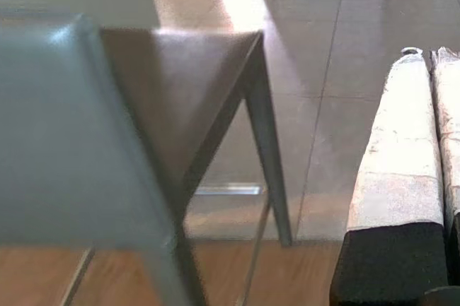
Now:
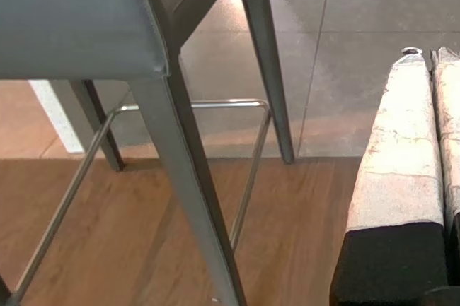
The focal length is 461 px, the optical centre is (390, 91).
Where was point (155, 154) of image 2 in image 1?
hidden
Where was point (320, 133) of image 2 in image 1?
[319, 212]
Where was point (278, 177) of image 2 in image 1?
[275, 262]
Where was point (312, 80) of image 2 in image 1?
[312, 151]
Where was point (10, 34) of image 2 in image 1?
[29, 220]
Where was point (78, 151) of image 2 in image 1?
hidden
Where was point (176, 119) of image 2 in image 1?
[181, 280]
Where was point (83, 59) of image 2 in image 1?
[95, 238]
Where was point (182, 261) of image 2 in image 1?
out of view
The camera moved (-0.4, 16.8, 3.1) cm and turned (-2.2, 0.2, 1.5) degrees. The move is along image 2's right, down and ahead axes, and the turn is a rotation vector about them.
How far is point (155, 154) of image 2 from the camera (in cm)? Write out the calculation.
Match in image 1: hidden, so can't triangulate
Depth by eye ≈ 110.8 cm
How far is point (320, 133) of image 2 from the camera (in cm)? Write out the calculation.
Match in image 1: (319, 212)
Lens distortion: small
Corrected for the turn = (319, 212) rotated by (2.2, -0.2, -1.5) degrees = (321, 195)
Shift in y = 195 - 133 = 62 px
Pixels from centre = 195 - 91 = 104 px
Depth = (focal length · move down - pixels from centre · move ahead) / shift = (461 · 16.8 - 104 · 3.1) / 62 = (7744.8 - 322.4) / 62 = 7422.4 / 62 = 119.7 cm
